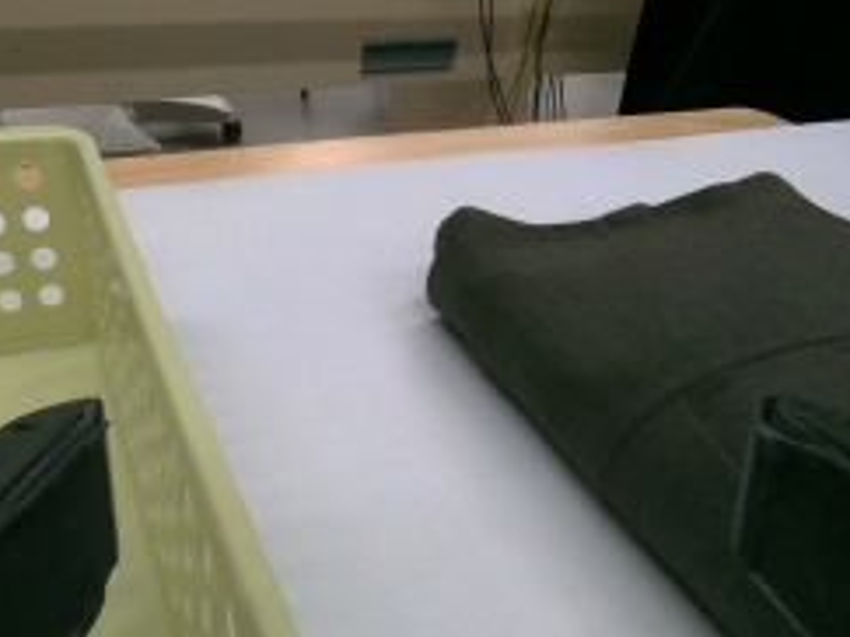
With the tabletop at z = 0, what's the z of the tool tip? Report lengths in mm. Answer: 106 millimeters
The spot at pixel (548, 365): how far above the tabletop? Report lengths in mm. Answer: 31 millimeters
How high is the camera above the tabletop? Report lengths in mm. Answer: 182 millimeters
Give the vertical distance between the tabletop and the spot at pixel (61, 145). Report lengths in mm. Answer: 80 millimeters
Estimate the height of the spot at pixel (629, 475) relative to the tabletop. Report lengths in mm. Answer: 25 millimeters
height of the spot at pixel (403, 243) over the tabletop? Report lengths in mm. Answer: 0 millimeters
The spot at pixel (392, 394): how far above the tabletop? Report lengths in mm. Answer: 0 millimeters
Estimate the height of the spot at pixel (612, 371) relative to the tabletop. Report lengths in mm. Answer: 40 millimeters
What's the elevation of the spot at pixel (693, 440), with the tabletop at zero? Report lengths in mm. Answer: 41 millimeters
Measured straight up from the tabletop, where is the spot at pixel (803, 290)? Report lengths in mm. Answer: 41 millimeters
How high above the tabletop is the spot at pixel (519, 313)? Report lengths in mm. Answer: 37 millimeters
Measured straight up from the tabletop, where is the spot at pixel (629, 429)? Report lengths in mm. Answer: 34 millimeters
